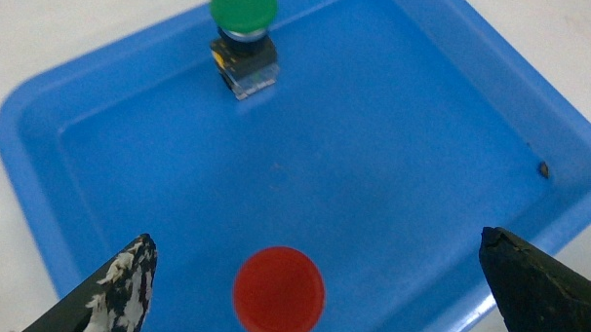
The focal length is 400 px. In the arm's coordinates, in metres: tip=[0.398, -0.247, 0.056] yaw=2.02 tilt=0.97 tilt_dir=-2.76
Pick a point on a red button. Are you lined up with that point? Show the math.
Red button: pixel (279, 295)
Going straight down, the gripper lands at: (298, 284)
Error right in the image ~ -0.008 m
Error up in the image ~ -0.004 m
Image right, in the arm's axes = (cos(yaw), sin(yaw)) = (cos(2.02), sin(2.02)) = (-0.434, 0.901)
Image up, in the arm's axes = (-sin(yaw), cos(yaw)) = (-0.901, -0.434)
Move = error right * image right + error up * image up = -0.008 * (-0.434, 0.901) + (-0.004) * (-0.901, -0.434) = (0.007, -0.005) m
New position = tip + move = (0.398, -0.247) + (0.007, -0.005) = (0.405, -0.252) m
Distance to move = sqrt(0.007**2 + (-0.005)**2) = 0.009 m
Lined up (within 0.02 m)? 0.009 < 0.02, so yes
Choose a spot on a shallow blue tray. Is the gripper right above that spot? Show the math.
Shallow blue tray: pixel (35, 207)
Going straight down, the gripper lands at: (298, 284)
Error right in the image ~ -0.136 m
Error up in the image ~ 0.047 m
Image right, in the arm's axes = (cos(yaw), sin(yaw)) = (cos(2.02), sin(2.02)) = (-0.434, 0.901)
Image up, in the arm's axes = (-sin(yaw), cos(yaw)) = (-0.901, -0.434)
Move = error right * image right + error up * image up = -0.136 * (-0.434, 0.901) + 0.047 * (-0.901, -0.434) = (0.017, -0.143) m
New position = tip + move = (0.398, -0.247) + (0.017, -0.143) = (0.415, -0.390) m
Distance to move = sqrt(0.017**2 + (-0.143)**2) = 0.144 m
Lined up (within 0.02 m)? 0.144 >= 0.02, so no
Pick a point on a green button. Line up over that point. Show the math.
Green button: pixel (245, 9)
Going straight down, the gripper lands at: (298, 284)
Error right in the image ~ -0.024 m
Error up in the image ~ 0.145 m
Image right, in the arm's axes = (cos(yaw), sin(yaw)) = (cos(2.02), sin(2.02)) = (-0.434, 0.901)
Image up, in the arm's axes = (-sin(yaw), cos(yaw)) = (-0.901, -0.434)
Move = error right * image right + error up * image up = -0.024 * (-0.434, 0.901) + 0.145 * (-0.901, -0.434) = (-0.120, -0.085) m
New position = tip + move = (0.398, -0.247) + (-0.120, -0.085) = (0.278, -0.332) m
Distance to move = sqrt((-0.120)**2 + (-0.085)**2) = 0.147 m
Already lined up (within 0.02 m)? 0.147 >= 0.02, so no
